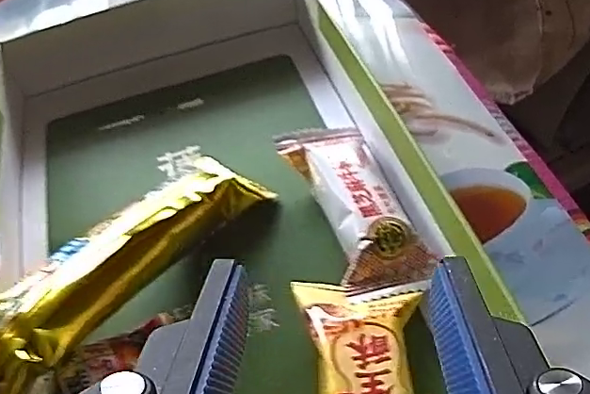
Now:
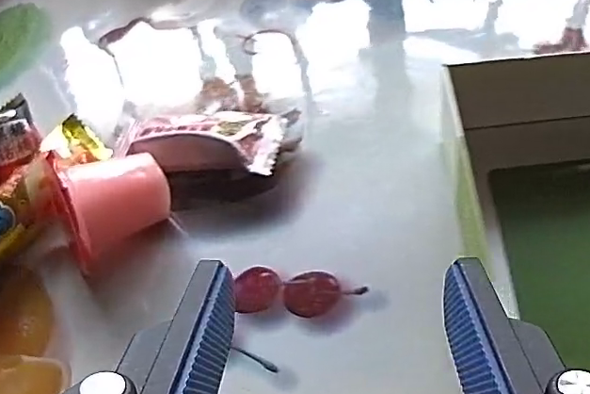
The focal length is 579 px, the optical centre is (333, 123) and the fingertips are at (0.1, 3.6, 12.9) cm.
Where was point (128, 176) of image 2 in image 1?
out of view
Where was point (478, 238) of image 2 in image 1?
out of view
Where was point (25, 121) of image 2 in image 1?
out of view
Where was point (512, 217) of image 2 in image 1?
[58, 154]
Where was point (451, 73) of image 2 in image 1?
[2, 49]
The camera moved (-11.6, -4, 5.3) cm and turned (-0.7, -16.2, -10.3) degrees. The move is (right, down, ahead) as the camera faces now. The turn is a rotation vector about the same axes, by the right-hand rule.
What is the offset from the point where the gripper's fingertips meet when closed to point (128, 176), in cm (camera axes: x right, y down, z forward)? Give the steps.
Same point in image 1: out of view, so can't triangulate
Estimated depth ≈ 20.5 cm
Right of the camera ≈ -7.6 cm
Down from the camera ≈ 2.0 cm
From the fingertips = (right, down, depth) - fingertips = (-7.6, 2.0, 20.5) - (0.1, 3.6, 12.9) = (-7.7, -1.6, 7.6) cm
Between the fingers? no
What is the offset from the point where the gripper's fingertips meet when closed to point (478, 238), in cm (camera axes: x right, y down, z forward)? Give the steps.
Same point in image 1: out of view, so can't triangulate
Estimated depth ≈ 16.9 cm
Right of the camera ≈ 4.4 cm
Down from the camera ≈ 3.5 cm
From the fingertips = (right, down, depth) - fingertips = (4.4, 3.5, 16.9) - (0.1, 3.6, 12.9) = (4.3, -0.1, 4.0) cm
Between the fingers? no
